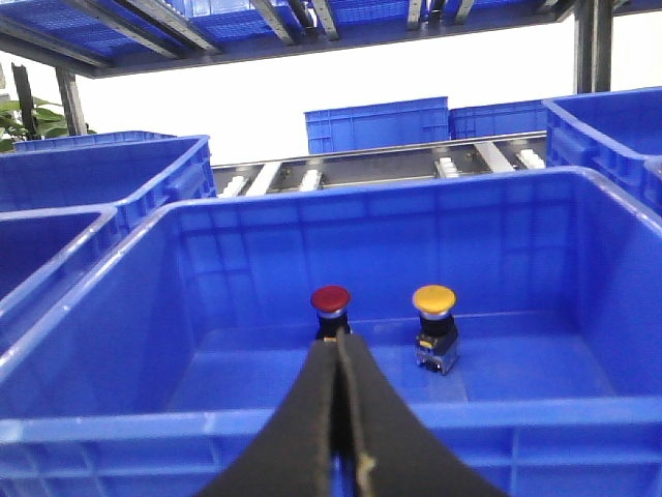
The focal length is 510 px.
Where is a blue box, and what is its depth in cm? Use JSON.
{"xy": [415, 121], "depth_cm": 155.0}
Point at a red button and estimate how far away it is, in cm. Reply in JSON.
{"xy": [329, 299], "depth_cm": 49.0}
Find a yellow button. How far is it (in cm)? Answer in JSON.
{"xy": [432, 299], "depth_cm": 46.6}
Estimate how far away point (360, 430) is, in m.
0.077
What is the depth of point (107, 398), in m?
0.387
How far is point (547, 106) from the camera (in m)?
0.760
